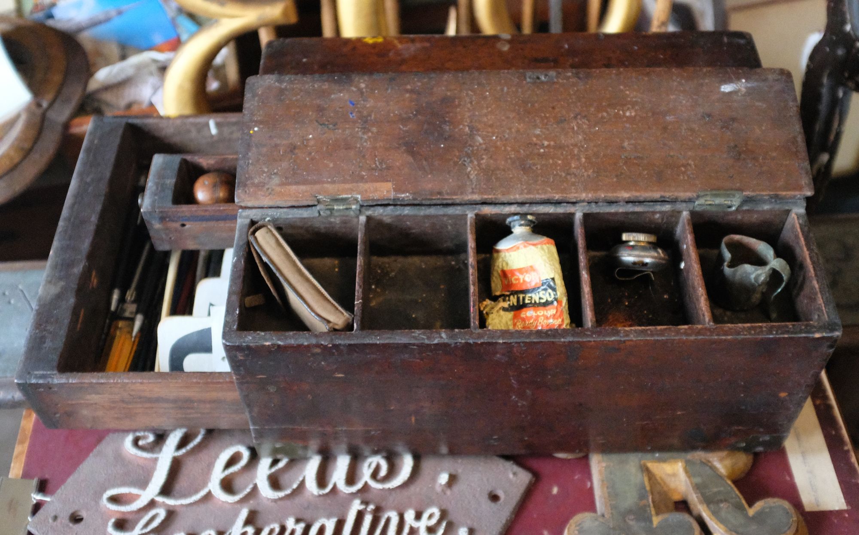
Q1. the depth at the small metal jug? Answer in cm. A rough figure will do.
A1. ~75cm

Q2. Work out how far the wooden box with compartments is from the camera's viewpoint. Answer in cm. A rough figure will do.
A2. ~82cm

Q3. depth from camera for the crumpled paint tube
Answer in cm. A rough figure will do.
A3. ~78cm

Q4. Tell me which of the spot at (53,26) and the spot at (762,201) sits nearer to the lens.
A4. The spot at (762,201)

Q5. dist the hinged wooden lid at pixel (523,136) to the crumpled paint tube at pixel (525,281)? Answer in cm. A rough figure will do.
A5. ~11cm

Q6. Need depth of the hinged wooden lid from the camera. Answer in cm. A rough figure will do.
A6. ~81cm

Q7. What distance separates the spot at (263,7) from the camera? Answer in cm. A rough figure will do.
A7. ~92cm

